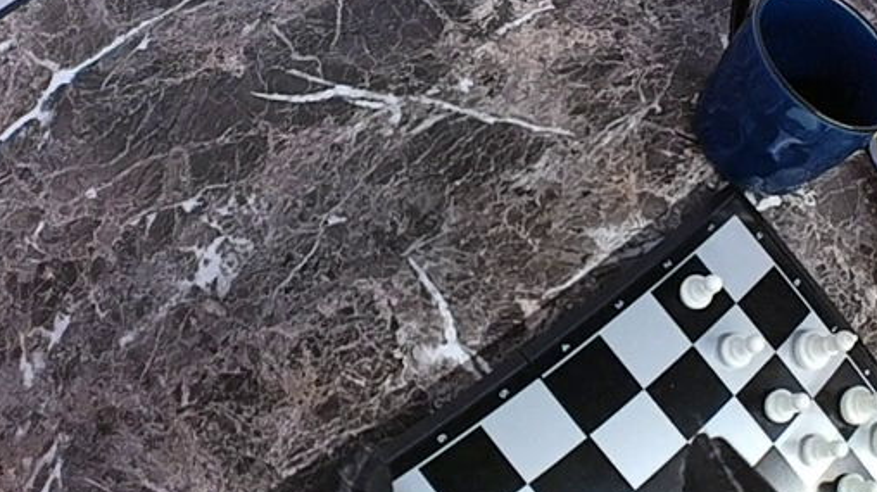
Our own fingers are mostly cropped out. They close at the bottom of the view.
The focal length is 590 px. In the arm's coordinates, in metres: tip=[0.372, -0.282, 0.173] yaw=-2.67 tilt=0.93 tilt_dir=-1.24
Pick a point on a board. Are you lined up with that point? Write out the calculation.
Board: pixel (549, 472)
Going straight down, the gripper lands at: (471, 463)
Error right in the image ≈ 0.033 m
Error up in the image ≈ -0.004 m
Image right, in the arm's axes = (cos(yaw), sin(yaw)) = (cos(-2.67), sin(-2.67)) = (-0.891, -0.454)
Image up, in the arm's axes = (-sin(yaw), cos(yaw)) = (0.454, -0.891)
Move = error right × image right + error up × image up = 0.033 × (-0.891, -0.454) + (-0.004) × (0.454, -0.891) = (-0.031, -0.011) m
Goal = tip + move = (0.372, -0.282) + (-0.031, -0.011) = (0.341, -0.293) m
Length of the move = √((-0.031)² + (-0.011)²) = 0.033 m
Lined up (within 0.02 m)? 0.033 ≥ 0.02, so no
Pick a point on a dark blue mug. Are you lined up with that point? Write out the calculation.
Dark blue mug: pixel (788, 104)
Going straight down, the gripper lands at: (471, 463)
Error right in the image ≈ 0.129 m
Error up in the image ≈ 0.139 m
Image right, in the arm's axes = (cos(yaw), sin(yaw)) = (cos(-2.67), sin(-2.67)) = (-0.891, -0.454)
Image up, in the arm's axes = (-sin(yaw), cos(yaw)) = (0.454, -0.891)
Move = error right × image right + error up × image up = 0.129 × (-0.891, -0.454) + 0.139 × (0.454, -0.891) = (-0.052, -0.182) m
Goal = tip + move = (0.372, -0.282) + (-0.052, -0.182) = (0.320, -0.464) m
Length of the move = √((-0.052)² + (-0.182)²) = 0.189 m
Lined up (within 0.02 m)? 0.189 ≥ 0.02, so no
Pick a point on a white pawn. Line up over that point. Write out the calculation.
White pawn: pixel (738, 351)
Going straight down, the gripper lands at: (471, 463)
Error right in the image ≈ 0.118 m
Error up in the image ≈ 0.044 m
Image right, in the arm's axes = (cos(yaw), sin(yaw)) = (cos(-2.67), sin(-2.67)) = (-0.891, -0.454)
Image up, in the arm's axes = (-sin(yaw), cos(yaw)) = (0.454, -0.891)
Move = error right × image right + error up × image up = 0.118 × (-0.891, -0.454) + 0.044 × (0.454, -0.891) = (-0.085, -0.093) m
Goal = tip + move = (0.372, -0.282) + (-0.085, -0.093) = (0.287, -0.375) m
Length of the move = √((-0.085)² + (-0.093)²) = 0.126 m
Lined up already (within 0.02 m)? 0.126 ≥ 0.02, so no
